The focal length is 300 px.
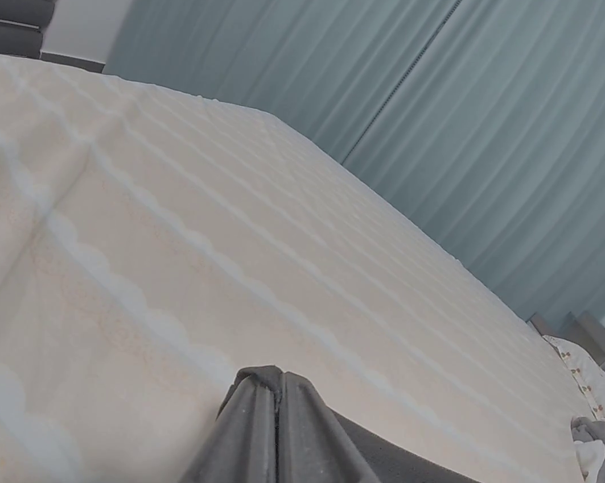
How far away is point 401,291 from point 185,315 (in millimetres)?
324

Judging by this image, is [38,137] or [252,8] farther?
[252,8]

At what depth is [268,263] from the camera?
25.5cm

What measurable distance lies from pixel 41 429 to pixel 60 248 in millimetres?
96

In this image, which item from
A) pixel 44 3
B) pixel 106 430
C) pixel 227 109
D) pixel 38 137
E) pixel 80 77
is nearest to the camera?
pixel 106 430

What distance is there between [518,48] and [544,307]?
128.4cm

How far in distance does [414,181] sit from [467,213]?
290 mm

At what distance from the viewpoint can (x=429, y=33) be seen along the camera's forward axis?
1100 millimetres

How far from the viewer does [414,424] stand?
199 millimetres

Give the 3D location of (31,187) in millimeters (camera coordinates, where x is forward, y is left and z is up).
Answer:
(141, 171, 33)

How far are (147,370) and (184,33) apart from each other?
1.849 meters

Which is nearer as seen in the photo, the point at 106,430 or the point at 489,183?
the point at 106,430

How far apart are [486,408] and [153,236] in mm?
382

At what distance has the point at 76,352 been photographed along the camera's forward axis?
101mm

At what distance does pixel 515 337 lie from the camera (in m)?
0.687

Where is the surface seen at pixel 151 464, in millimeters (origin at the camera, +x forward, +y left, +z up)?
(89, 55, -86)

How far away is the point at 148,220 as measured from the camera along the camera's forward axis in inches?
7.78

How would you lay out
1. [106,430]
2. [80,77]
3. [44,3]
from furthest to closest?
[44,3], [80,77], [106,430]

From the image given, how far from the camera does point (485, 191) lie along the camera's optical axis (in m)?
1.232

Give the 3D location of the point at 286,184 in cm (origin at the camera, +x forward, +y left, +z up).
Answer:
(47.3, 2.5, 9.2)

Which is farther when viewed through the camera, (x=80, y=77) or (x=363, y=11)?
(x=363, y=11)

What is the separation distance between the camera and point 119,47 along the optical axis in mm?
1484

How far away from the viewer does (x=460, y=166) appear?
1.229m
